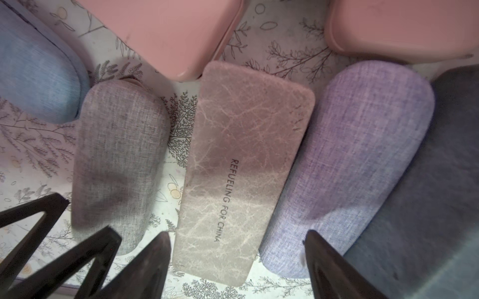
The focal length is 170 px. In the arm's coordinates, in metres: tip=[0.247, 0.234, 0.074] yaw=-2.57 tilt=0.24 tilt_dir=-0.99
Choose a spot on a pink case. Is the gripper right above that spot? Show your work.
Pink case: pixel (178, 33)
Where the gripper would land: (238, 210)
Offset right in the image ~ -0.045 m
Offset up in the image ~ 0.119 m
Image right, in the arm's axes = (cos(yaw), sin(yaw)) = (cos(-2.57), sin(-2.57)) = (-0.841, -0.541)
Image up, in the arm's axes = (-sin(yaw), cos(yaw)) = (0.541, -0.841)
Move = offset right * image right + offset up * image up = -0.045 * (-0.841, -0.541) + 0.119 * (0.541, -0.841) = (0.102, -0.076) m
Target = tip + move = (0.247, 0.234) + (0.102, -0.076) = (0.349, 0.158) m
Distance to move = sqrt(0.102**2 + (-0.076)**2) = 0.127 m
Lined up (within 0.02 m)? 0.127 >= 0.02, so no
